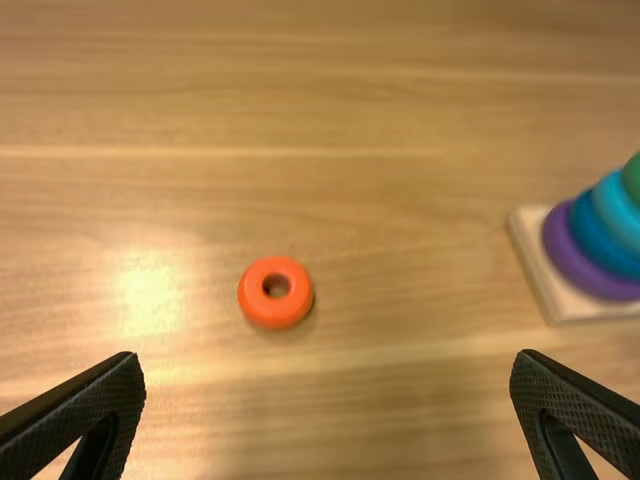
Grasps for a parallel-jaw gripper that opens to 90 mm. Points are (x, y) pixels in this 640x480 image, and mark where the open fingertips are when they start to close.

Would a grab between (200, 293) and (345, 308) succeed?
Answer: Yes

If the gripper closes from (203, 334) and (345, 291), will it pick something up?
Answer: Yes

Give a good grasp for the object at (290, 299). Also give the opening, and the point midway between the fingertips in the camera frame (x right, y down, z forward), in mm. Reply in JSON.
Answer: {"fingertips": [[219, 294], [327, 302]], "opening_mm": 64, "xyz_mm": [-29, 36, 234]}

